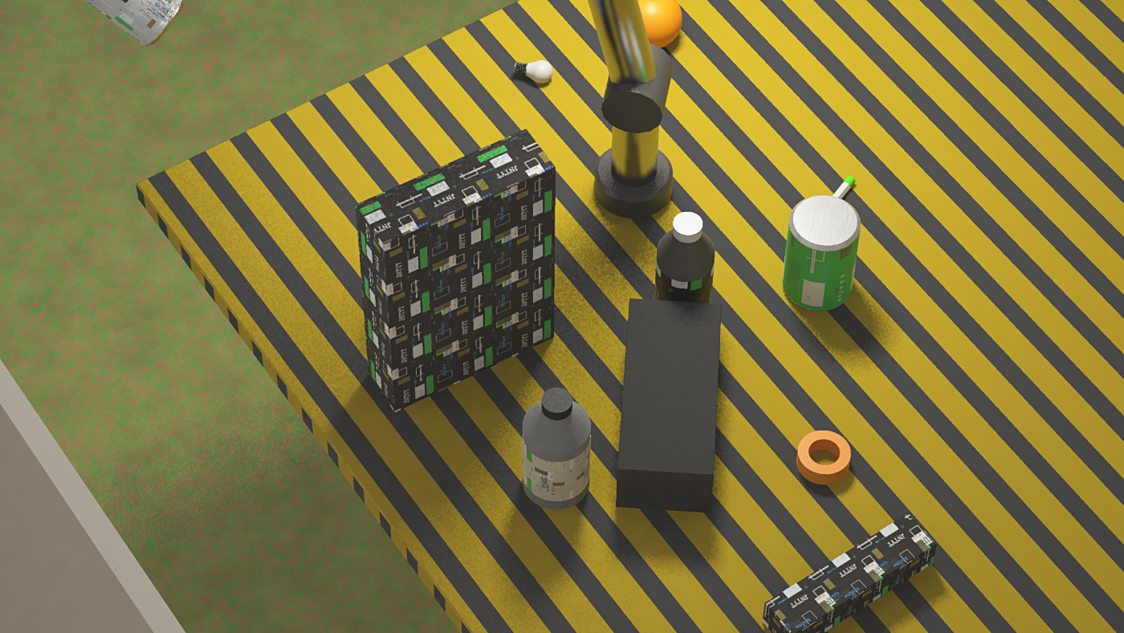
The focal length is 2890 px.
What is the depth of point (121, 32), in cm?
435.1
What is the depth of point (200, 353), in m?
3.992
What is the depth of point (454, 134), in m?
3.188
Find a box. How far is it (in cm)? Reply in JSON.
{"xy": [852, 580], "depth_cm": 280.2}
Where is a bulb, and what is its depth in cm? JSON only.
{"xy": [535, 71], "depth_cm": 321.7}
